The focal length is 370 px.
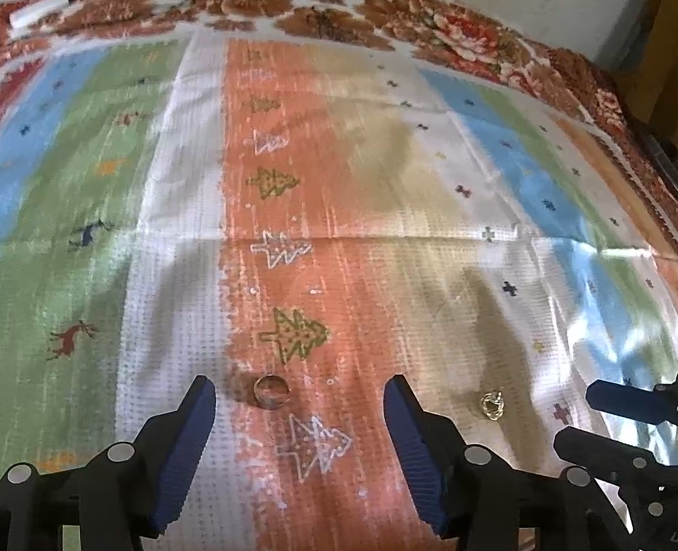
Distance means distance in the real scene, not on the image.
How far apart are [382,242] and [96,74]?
16.62 inches

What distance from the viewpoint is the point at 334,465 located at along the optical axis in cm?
17.9

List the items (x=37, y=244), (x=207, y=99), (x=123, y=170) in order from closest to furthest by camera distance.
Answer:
(x=37, y=244), (x=123, y=170), (x=207, y=99)

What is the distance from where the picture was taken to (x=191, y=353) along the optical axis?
7.59 inches

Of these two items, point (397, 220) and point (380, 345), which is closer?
point (380, 345)

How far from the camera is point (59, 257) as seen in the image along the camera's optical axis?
19.9 centimetres

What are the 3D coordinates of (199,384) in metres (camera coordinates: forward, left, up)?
(0.107, 0.044, -0.035)

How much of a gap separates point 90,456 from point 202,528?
69 millimetres

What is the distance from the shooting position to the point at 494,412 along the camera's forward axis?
8.76 inches

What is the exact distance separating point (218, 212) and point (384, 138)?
20.5 centimetres

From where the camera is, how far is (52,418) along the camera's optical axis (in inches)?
5.58

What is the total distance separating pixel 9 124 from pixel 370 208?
419 millimetres

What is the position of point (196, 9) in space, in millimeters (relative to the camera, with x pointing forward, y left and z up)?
(511, 245, 503)

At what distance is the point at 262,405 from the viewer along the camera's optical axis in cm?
18.9

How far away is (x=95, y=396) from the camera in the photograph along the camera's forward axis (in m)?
0.158

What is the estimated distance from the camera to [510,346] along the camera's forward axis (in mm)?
256

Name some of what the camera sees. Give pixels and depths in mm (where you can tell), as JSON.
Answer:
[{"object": "small metal ring", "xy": [271, 390]}, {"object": "gold wire ornament", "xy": [491, 405]}, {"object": "striped cloth", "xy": [186, 282], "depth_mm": 218}]
